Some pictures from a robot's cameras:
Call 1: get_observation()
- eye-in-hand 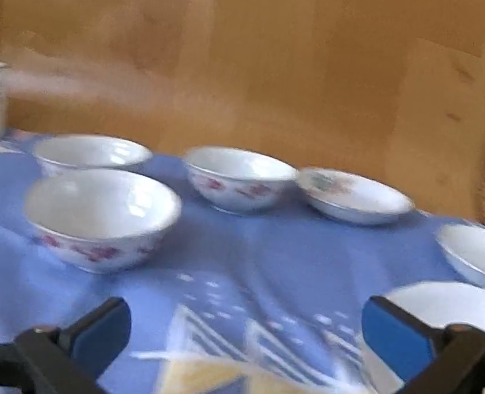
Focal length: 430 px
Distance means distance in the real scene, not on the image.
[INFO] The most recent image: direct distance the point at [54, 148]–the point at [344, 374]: 27.7cm
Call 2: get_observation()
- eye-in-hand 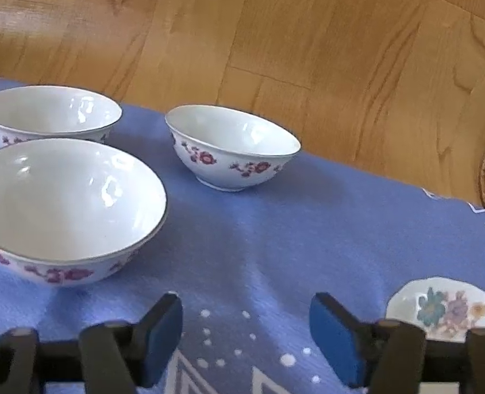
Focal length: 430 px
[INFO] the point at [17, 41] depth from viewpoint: 39.4cm
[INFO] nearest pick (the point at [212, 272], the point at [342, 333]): the point at [342, 333]
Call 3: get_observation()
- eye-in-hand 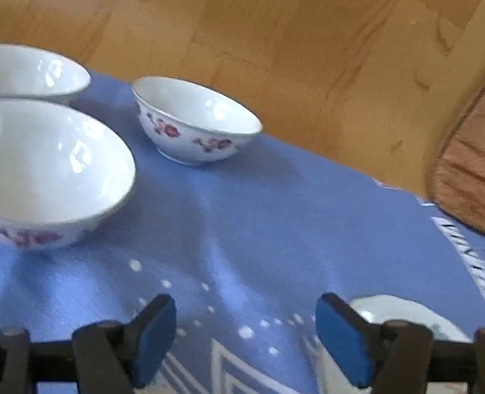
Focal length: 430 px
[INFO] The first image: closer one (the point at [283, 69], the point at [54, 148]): the point at [54, 148]
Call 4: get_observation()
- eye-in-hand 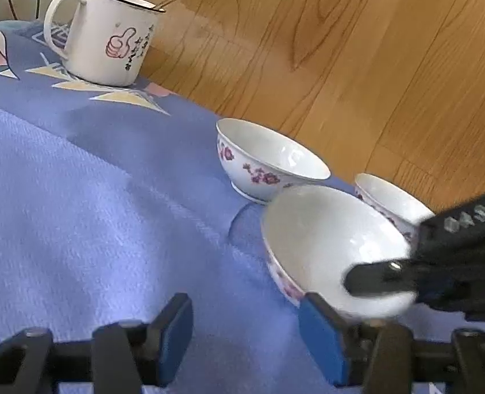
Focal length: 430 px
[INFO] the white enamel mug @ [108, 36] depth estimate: 36.9cm
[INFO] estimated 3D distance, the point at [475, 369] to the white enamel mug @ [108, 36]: 39.0cm
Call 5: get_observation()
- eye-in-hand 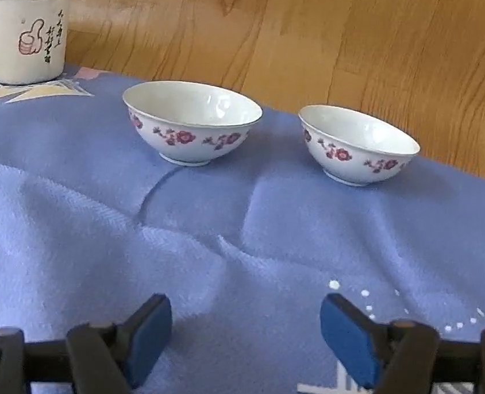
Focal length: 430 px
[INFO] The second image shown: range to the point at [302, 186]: 32.5cm
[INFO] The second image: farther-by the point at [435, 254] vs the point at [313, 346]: 10.5cm
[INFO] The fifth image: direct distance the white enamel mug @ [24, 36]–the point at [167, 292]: 29.1cm
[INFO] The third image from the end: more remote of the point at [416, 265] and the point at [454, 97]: the point at [454, 97]
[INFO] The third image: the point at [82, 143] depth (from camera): 19.4cm
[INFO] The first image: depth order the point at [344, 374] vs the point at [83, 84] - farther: the point at [83, 84]
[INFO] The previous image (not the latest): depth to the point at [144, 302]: 17.5cm
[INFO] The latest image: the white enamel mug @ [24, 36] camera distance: 33.1cm
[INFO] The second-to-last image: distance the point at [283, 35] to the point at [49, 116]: 30.3cm
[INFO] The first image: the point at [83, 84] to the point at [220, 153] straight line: 23.8cm
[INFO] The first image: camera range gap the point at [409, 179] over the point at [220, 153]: 10.5cm
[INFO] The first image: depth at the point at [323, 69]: 47.4cm
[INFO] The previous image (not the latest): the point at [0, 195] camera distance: 19.1cm
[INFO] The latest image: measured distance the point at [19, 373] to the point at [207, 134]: 19.0cm
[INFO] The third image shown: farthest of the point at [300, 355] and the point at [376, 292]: the point at [376, 292]
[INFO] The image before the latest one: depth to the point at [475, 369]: 7.4cm
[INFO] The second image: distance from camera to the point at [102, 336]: 9.1cm
